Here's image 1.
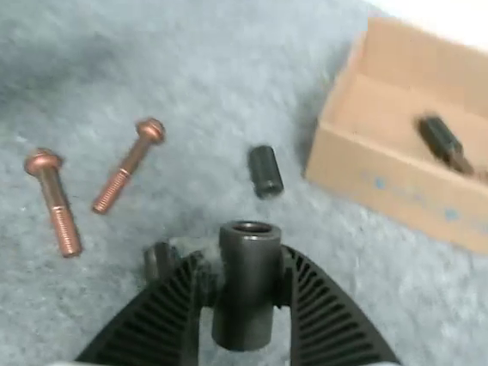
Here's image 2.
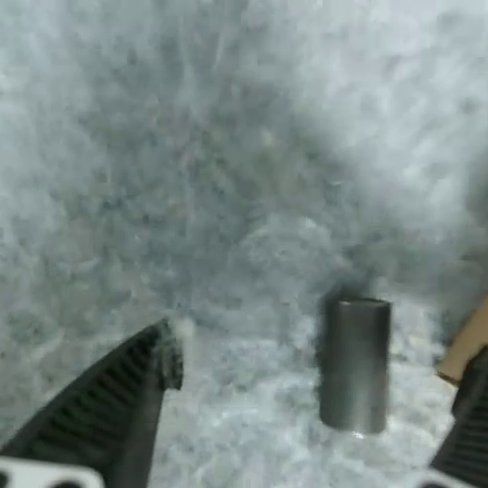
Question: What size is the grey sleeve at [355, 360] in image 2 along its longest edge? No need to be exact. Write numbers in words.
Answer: thirty-nine millimetres

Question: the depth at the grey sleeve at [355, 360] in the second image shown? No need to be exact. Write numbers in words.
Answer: one hundred thirty-two millimetres

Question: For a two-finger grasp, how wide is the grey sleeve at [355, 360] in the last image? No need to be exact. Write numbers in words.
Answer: twenty millimetres

